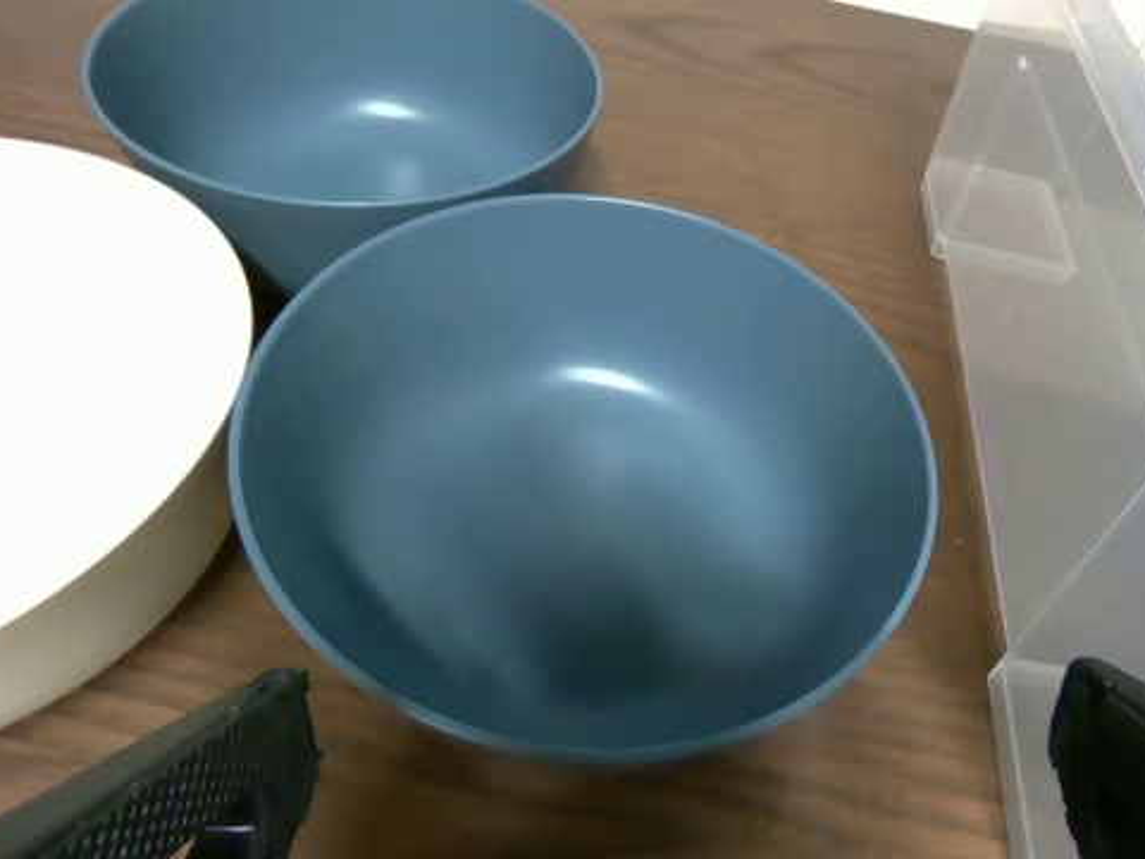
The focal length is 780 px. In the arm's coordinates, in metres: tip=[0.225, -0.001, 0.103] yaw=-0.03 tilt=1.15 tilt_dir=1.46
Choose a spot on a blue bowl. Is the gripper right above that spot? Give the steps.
Blue bowl: pixel (580, 466)
Spot straight below the gripper: below the picture
Error right in the picture: about -0.009 m
Error up in the picture: about 0.119 m
Picture right, in the arm's axes = (cos(yaw), sin(yaw)) = (cos(-0.03), sin(-0.03)) = (1.000, -0.030)
Picture up, in the arm's axes = (-sin(yaw), cos(yaw)) = (0.030, 1.000)
Move = error right * picture right + error up * picture up = -0.009 * (1.000, -0.030) + 0.119 * (0.030, 1.000) = (-0.005, 0.119) m
Target = tip + move = (0.225, -0.001) + (-0.005, 0.119) = (0.220, 0.118) m
Length of the move = sqrt((-0.005)^2 + 0.119^2) = 0.119 m
Lined up (within 0.02 m)? 0.119 >= 0.02, so no
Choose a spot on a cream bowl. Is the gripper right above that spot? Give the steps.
Cream bowl: pixel (20, 406)
Spot straight below the gripper: below the picture
Error right in the picture: about -0.180 m
Error up in the picture: about 0.120 m
Picture right, in the arm's axes = (cos(yaw), sin(yaw)) = (cos(-0.03), sin(-0.03)) = (1.000, -0.030)
Picture up, in the arm's axes = (-sin(yaw), cos(yaw)) = (0.030, 1.000)
Move = error right * picture right + error up * picture up = -0.180 * (1.000, -0.030) + 0.120 * (0.030, 1.000) = (-0.176, 0.125) m
Target = tip + move = (0.225, -0.001) + (-0.176, 0.125) = (0.049, 0.124) m
Length of the move = sqrt((-0.176)^2 + 0.125^2) = 0.216 m
Lined up (within 0.02 m)? 0.216 >= 0.02, so no
